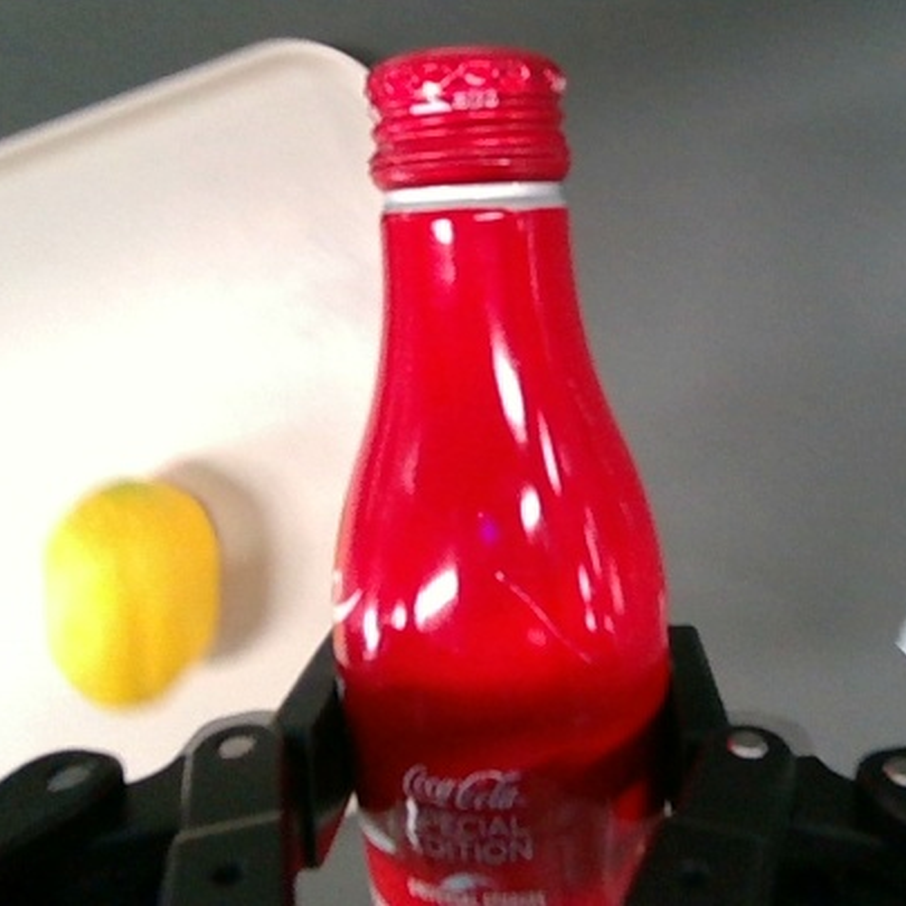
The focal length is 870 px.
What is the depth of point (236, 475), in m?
0.309
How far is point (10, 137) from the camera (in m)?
0.288
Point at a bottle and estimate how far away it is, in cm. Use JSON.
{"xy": [499, 593], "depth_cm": 11.0}
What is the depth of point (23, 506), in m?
0.312
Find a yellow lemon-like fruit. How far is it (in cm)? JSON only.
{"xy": [133, 558], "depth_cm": 26.9}
